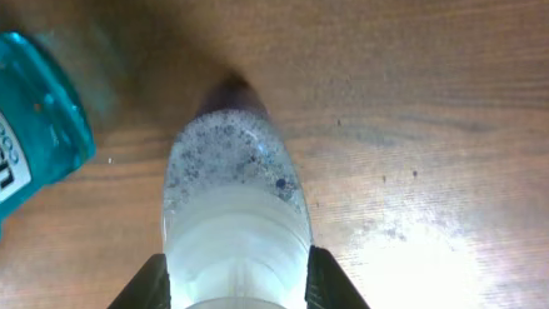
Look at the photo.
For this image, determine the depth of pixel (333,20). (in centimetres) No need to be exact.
21 centimetres

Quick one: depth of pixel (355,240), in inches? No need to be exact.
10 inches

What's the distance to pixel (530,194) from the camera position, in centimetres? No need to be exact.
26 centimetres

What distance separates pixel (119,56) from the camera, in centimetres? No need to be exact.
21 centimetres

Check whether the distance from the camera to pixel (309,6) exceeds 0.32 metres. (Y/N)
N

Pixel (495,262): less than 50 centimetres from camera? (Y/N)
Y

